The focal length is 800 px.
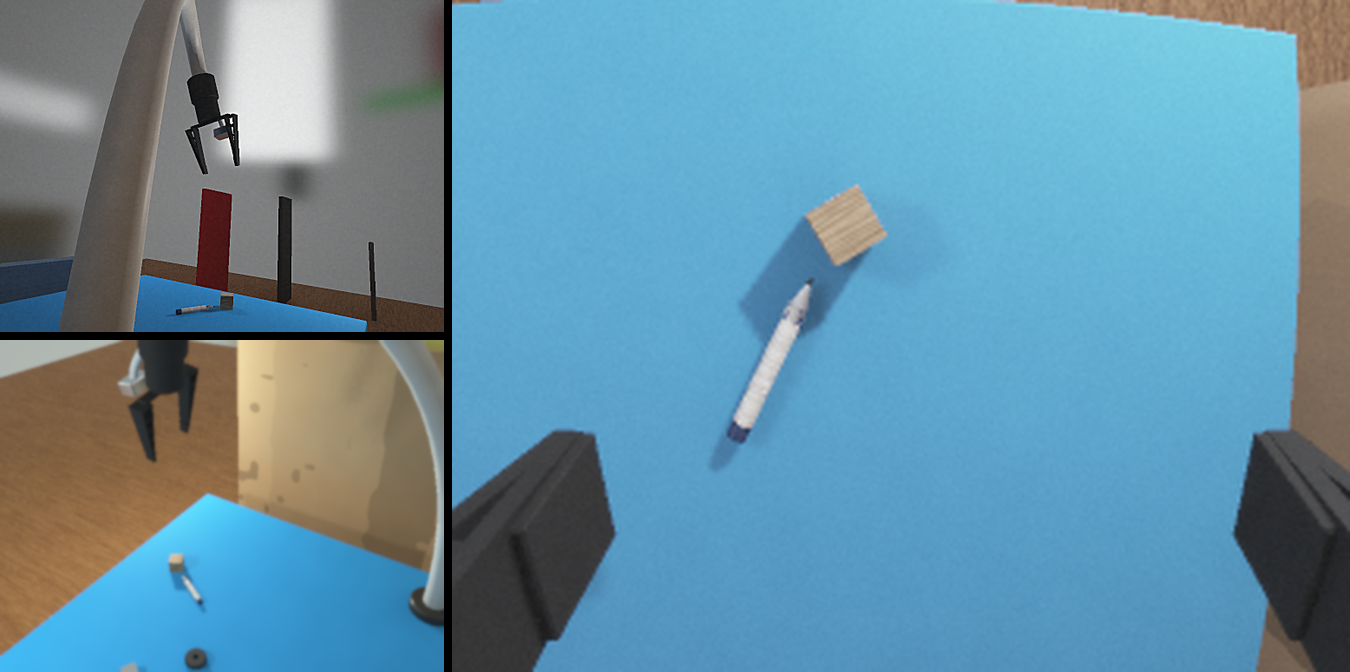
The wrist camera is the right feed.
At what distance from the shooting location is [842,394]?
43.3cm

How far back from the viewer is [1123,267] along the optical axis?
0.448 meters

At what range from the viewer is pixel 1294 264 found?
467mm

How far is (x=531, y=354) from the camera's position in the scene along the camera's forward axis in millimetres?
403

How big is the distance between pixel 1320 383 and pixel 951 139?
1.633 feet

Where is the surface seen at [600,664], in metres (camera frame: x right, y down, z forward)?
(-0.181, 0.200, 0.434)

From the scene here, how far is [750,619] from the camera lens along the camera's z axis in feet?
1.457

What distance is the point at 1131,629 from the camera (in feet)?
1.595

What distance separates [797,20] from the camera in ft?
1.310

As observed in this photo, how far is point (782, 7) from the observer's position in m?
0.397

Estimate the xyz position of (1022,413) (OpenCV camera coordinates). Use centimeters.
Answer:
(6.9, 4.5, 45.1)

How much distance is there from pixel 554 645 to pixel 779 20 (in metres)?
0.383

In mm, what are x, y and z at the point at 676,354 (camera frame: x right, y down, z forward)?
(-120, 11, 416)

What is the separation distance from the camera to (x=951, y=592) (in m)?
0.461

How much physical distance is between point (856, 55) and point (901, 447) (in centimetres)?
21.6
